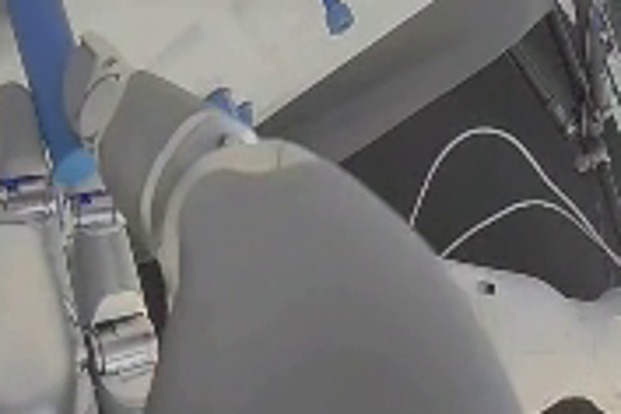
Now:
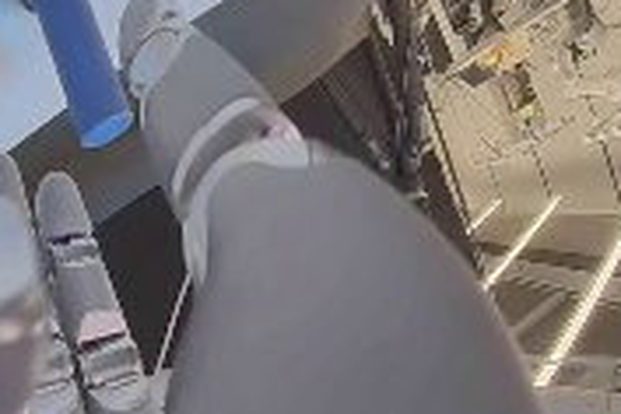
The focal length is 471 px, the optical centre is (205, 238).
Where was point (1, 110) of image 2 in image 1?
[333, 49]
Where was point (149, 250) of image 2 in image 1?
hidden
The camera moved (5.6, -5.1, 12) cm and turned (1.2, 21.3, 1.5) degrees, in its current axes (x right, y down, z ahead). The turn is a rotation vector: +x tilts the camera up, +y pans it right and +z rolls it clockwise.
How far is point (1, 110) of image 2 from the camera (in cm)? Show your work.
In image 1: (333, 49)
Lens distortion: too large to triangulate
Estimated depth ≈ 19.0 cm
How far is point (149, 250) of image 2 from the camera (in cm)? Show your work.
In image 1: hidden, so can't triangulate
Estimated depth ≈ 63.3 cm
